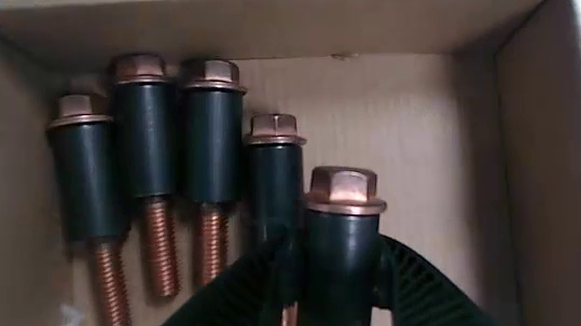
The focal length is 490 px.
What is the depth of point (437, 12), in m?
0.138
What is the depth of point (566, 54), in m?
0.133
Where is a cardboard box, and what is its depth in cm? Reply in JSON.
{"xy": [442, 82], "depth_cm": 17.3}
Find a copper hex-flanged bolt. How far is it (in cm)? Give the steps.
Location: (144, 93)
Opposite edges: (142, 53), (155, 297)
Apparent span = √((155 − 142)² + (297 − 53)²) = 244 px
Real span ≈ 7.6 cm
Depth = focal length × real span ÷ apparent span = 490 × 7.6 ÷ 244 = 15.3 cm
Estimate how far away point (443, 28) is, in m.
0.149
